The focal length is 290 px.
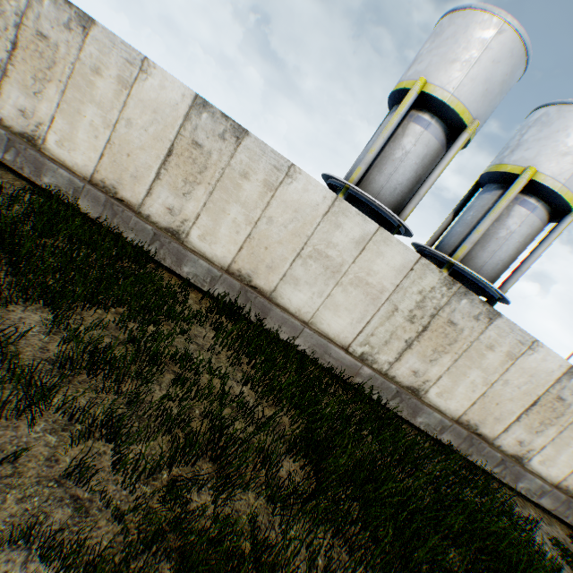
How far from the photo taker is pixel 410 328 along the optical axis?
7172 mm

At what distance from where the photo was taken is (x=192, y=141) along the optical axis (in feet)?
20.6

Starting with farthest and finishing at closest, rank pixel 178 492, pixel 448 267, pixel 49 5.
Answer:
pixel 448 267 > pixel 49 5 > pixel 178 492

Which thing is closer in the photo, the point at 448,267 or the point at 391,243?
the point at 391,243

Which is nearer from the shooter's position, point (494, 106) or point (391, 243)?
point (391, 243)

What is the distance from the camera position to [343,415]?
5375 mm

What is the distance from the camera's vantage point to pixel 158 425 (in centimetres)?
319

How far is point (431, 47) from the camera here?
11.3m

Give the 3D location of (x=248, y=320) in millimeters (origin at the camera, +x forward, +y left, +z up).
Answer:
(6629, 880, -777)

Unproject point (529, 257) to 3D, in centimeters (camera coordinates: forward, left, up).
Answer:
(1253, -1063, 127)

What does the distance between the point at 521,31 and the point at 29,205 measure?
16.1 metres

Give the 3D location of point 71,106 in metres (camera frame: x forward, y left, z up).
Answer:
(6.21, 4.67, 3.91)

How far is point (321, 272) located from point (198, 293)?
3.11 meters

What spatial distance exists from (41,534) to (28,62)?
27.7 ft

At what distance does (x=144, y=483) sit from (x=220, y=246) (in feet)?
16.2

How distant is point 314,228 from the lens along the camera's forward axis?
6660 mm

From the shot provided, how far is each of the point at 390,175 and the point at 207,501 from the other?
12.5 m

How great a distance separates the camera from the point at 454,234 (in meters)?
13.7

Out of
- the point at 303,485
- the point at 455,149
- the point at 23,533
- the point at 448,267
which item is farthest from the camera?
the point at 448,267

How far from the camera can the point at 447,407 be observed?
769 cm

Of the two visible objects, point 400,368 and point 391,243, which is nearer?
point 391,243

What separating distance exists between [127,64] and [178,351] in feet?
19.9

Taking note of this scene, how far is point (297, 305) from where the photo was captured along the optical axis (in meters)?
7.14
